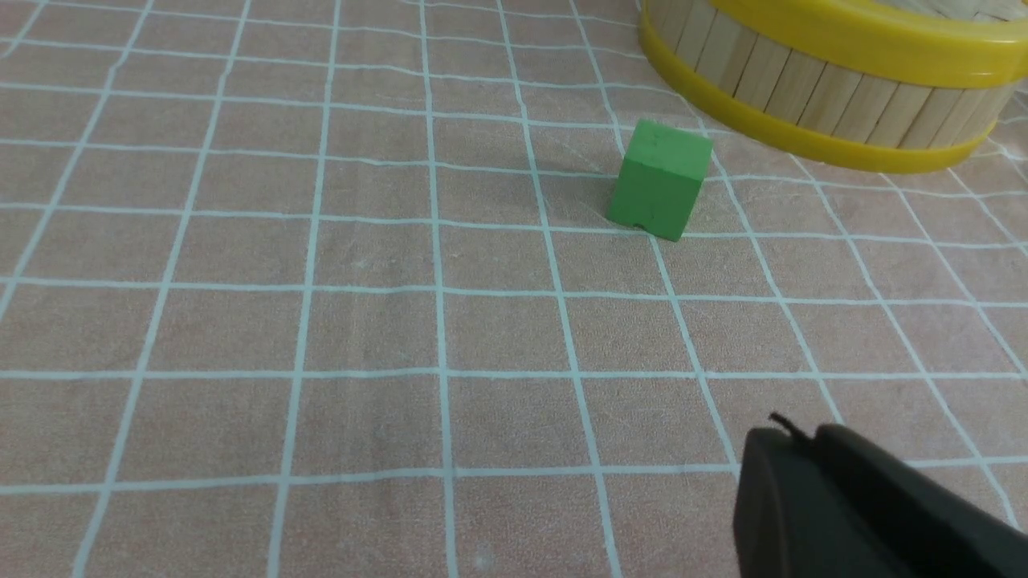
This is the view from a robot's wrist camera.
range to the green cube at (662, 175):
303 mm
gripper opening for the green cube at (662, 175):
34 mm
